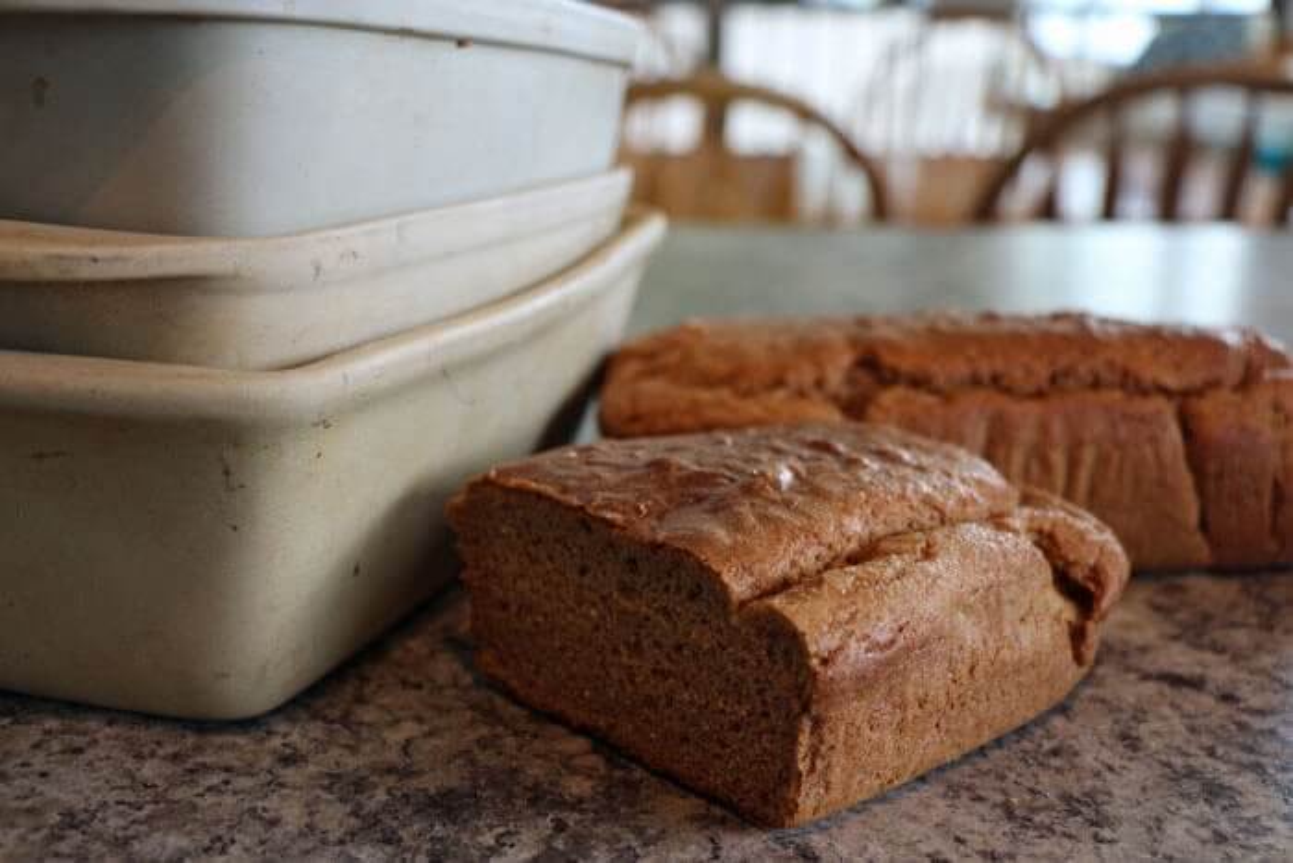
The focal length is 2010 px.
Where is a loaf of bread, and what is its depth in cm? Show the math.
Position in the image: (1016, 409)
Edge pixels: (628, 348), (1288, 453)
Apparent size = sqrt((1288 - 628)^2 + (453 - 348)^2) = 668 px
True size ≈ 22.6 cm
Distance from the camera = focal length * true size / apparent size = 2010 * 22.6 / 668 = 68.0 cm
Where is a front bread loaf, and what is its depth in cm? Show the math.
Position in the image: (784, 607)
Edge pixels: (468, 584), (1099, 618)
Apparent size = sqrt((1099 - 468)^2 + (618 - 584)^2) = 632 px
True size ≈ 17.4 cm
Distance from the camera = focal length * true size / apparent size = 2010 * 17.4 / 632 = 55.3 cm
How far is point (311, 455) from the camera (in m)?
0.528
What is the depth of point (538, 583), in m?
0.571
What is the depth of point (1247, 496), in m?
0.674
